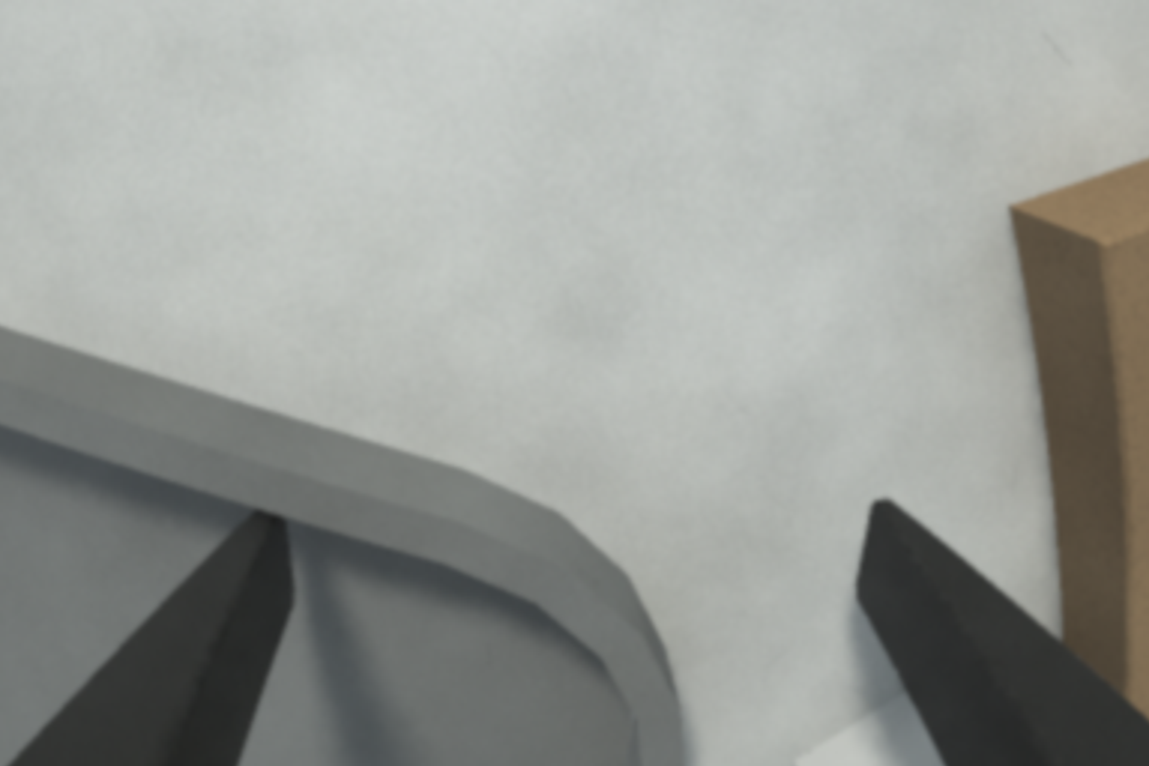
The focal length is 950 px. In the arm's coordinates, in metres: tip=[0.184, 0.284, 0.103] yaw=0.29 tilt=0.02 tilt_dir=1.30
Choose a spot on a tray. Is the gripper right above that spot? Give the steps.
Tray: at (7, 567)
Where the gripper would land: (577, 520)
Gap right in the picture: about -0.098 m
Gap up in the picture: about -0.008 m
Picture right, in the arm's axes = (cos(yaw), sin(yaw)) = (cos(0.29), sin(0.29)) = (0.958, 0.286)
Picture up, in the arm's axes = (-sin(yaw), cos(yaw)) = (-0.286, 0.958)
Move = gap right * picture right + gap up * picture up = -0.098 * (0.958, 0.286) + (-0.008) * (-0.286, 0.958) = (-0.092, -0.036) m
Target = tip + move = (0.184, 0.284) + (-0.092, -0.036) = (0.092, 0.248) m
Distance to move = sqrt((-0.092)^2 + (-0.036)^2) = 0.099 m
Lined up (within 0.02 m)? 0.099 >= 0.02, so no
